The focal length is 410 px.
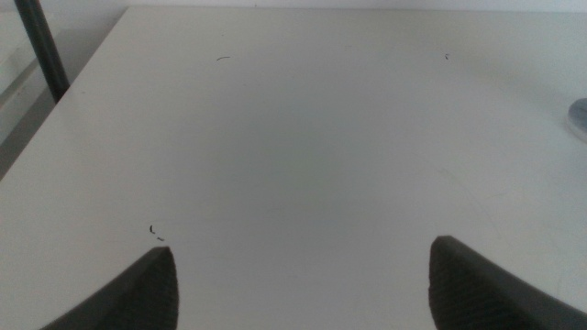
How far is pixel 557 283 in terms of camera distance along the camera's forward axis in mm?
257

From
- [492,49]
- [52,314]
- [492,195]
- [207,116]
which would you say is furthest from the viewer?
[492,49]

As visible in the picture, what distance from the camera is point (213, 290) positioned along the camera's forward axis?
0.249m

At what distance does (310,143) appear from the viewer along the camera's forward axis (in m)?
0.360

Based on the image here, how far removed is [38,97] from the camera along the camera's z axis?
0.492m

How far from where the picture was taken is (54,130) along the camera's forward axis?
367 mm

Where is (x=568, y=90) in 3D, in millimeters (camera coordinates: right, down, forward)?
(293, -80, 444)

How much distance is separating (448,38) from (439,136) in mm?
224

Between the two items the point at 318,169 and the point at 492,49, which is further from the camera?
the point at 492,49

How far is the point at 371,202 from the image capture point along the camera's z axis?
12.13 inches

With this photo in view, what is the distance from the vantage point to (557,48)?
0.522 m

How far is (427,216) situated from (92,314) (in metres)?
0.255

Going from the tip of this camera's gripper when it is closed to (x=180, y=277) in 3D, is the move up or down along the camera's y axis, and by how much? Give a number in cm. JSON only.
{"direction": "down", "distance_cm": 3.8}

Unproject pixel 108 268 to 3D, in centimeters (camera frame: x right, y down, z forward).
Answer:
(-11.5, 6.4, 26.0)

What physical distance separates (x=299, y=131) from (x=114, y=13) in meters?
0.398

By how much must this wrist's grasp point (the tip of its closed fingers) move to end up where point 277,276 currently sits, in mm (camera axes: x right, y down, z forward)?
(-14, 38, 138)

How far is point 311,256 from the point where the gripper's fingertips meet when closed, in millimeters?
153

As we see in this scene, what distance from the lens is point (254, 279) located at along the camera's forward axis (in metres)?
0.255

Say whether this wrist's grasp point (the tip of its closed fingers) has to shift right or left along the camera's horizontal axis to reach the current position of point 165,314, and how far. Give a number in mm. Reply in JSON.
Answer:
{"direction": "left", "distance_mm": 37}

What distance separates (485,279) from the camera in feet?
0.297

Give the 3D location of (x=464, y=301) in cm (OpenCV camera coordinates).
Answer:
(4.0, 3.2, 9.8)

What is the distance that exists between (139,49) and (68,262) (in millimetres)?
304

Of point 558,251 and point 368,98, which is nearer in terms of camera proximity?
point 558,251

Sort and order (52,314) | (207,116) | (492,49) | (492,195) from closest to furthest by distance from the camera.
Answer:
(52,314) < (492,195) < (207,116) < (492,49)

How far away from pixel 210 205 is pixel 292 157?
8.2 centimetres

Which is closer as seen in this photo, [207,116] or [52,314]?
[52,314]

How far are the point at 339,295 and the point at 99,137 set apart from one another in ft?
0.812
